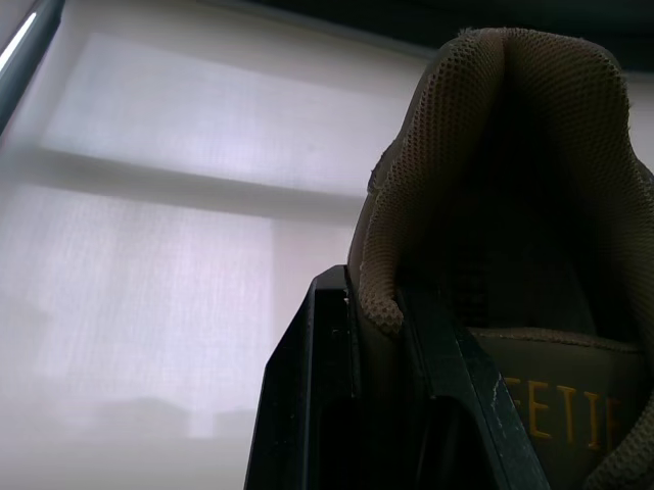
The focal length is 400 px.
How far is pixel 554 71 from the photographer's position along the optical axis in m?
0.076

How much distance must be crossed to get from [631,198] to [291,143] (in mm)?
685

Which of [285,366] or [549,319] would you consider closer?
[285,366]

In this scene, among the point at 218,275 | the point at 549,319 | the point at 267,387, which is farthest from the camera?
the point at 218,275

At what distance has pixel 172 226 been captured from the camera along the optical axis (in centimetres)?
58.1

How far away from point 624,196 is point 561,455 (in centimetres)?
5.3

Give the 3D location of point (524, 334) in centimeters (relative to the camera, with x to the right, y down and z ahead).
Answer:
(4.2, 2.0, 8.5)

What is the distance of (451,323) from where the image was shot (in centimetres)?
7.4

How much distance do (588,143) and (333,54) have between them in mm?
846

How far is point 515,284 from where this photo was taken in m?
0.103

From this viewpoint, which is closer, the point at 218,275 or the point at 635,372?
the point at 635,372

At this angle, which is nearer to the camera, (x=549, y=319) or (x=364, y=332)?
(x=364, y=332)

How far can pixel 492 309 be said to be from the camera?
10.3cm

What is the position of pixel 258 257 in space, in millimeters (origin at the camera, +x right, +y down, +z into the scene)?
(-106, 22, 595)

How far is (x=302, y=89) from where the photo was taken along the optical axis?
790 mm

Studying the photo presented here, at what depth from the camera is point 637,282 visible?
89mm

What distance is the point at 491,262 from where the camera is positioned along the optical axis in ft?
0.343

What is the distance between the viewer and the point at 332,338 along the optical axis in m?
0.069

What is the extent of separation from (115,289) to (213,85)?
1.411 ft

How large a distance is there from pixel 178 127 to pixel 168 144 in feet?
0.142

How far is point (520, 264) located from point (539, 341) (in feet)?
0.082

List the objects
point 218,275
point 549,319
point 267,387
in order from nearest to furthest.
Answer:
point 267,387, point 549,319, point 218,275

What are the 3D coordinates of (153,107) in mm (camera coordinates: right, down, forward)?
(-304, -233, 691)
